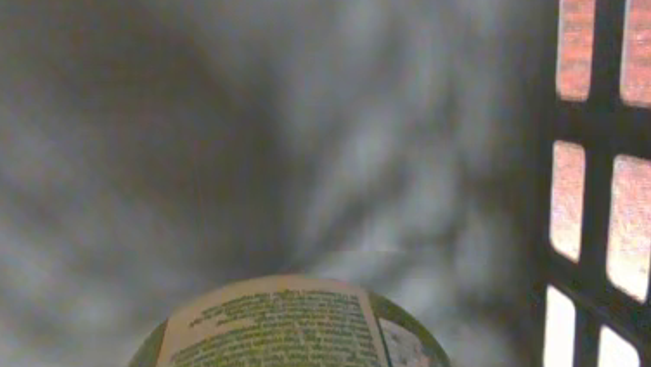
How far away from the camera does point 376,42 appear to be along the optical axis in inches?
5.84

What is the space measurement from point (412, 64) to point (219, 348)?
3.87 inches

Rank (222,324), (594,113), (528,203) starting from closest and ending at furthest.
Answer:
(222,324)
(594,113)
(528,203)

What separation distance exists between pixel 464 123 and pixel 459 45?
0.02 meters

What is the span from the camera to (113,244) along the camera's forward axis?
6.22 inches

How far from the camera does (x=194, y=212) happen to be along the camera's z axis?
0.16 m

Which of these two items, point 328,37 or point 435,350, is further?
point 328,37

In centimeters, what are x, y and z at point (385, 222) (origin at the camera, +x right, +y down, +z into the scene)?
(1.6, 1.1, 15.6)

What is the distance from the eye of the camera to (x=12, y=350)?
0.539ft

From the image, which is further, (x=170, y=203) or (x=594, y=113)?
(x=170, y=203)

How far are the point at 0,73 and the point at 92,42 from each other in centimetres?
2.7

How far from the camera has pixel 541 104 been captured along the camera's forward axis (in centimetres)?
13.7

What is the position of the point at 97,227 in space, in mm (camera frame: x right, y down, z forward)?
(-65, 13, 157)

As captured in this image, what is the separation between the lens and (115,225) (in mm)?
157

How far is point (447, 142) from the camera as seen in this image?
15.1 cm

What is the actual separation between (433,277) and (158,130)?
0.09 m

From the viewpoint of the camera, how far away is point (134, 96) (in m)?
0.15
